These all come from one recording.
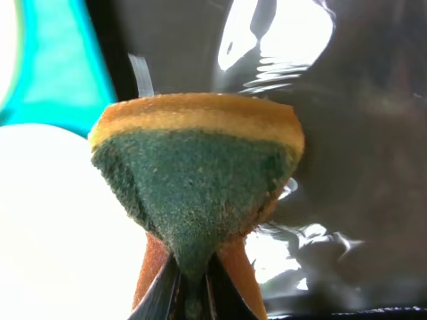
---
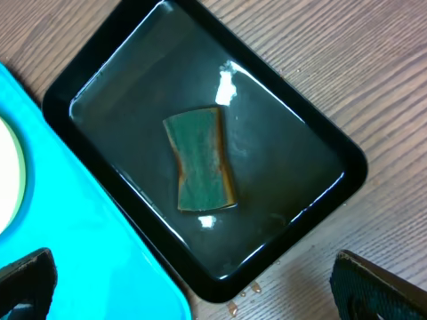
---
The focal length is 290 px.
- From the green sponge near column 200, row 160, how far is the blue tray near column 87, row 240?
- Best guess: 164 millimetres.
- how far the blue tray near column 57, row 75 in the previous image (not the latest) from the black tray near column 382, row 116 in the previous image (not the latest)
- I'd say 211 millimetres.
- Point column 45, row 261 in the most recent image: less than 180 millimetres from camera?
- Yes.
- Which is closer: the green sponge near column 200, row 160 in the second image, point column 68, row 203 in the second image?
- It's the green sponge near column 200, row 160 in the second image.
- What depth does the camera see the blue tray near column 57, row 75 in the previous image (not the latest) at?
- 199 millimetres.
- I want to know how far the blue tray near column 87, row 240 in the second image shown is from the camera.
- Maybe 317 millimetres.
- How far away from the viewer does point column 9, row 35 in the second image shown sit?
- 337 millimetres from the camera.
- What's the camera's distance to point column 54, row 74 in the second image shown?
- The depth is 327 millimetres.
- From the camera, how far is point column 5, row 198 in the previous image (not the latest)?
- It's 230 millimetres away.
